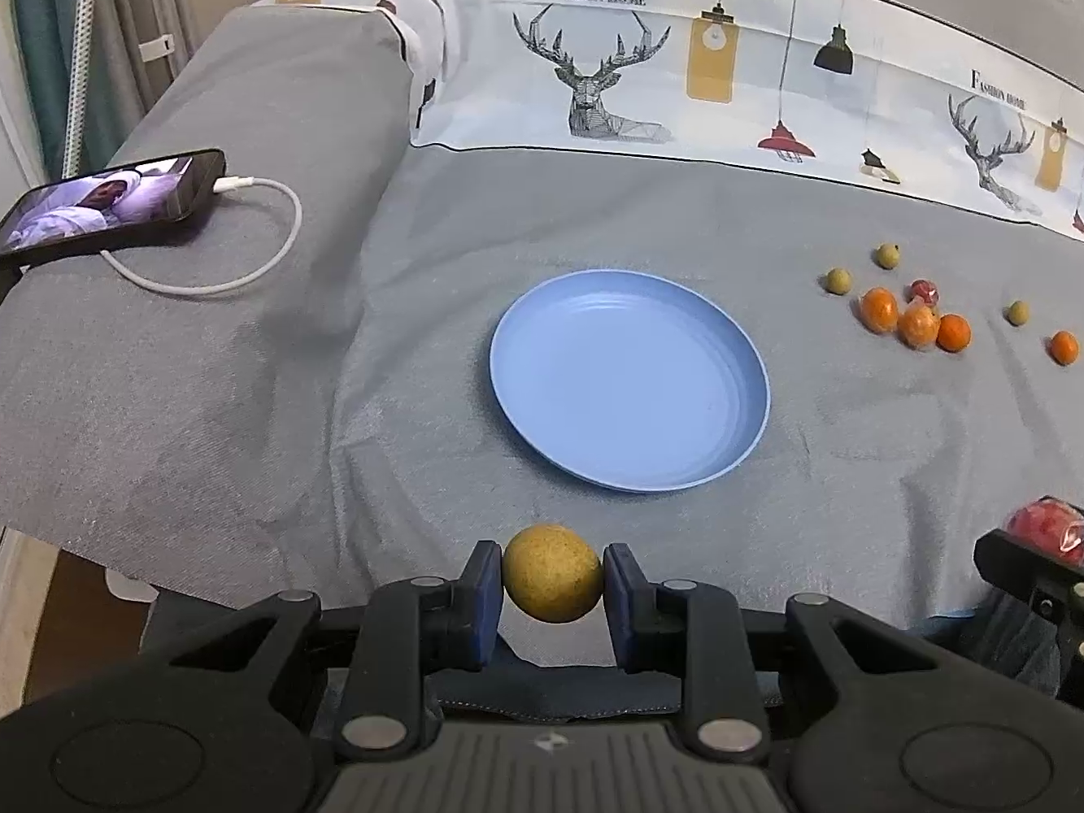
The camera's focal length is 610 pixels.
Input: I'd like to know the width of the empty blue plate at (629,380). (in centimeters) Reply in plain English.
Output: I'd estimate 20.1 cm.
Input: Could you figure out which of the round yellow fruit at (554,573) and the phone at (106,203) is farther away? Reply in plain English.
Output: The farther one is the phone.
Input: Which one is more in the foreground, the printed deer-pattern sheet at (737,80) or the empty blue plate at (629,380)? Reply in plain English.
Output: Pretty sure it's the empty blue plate.
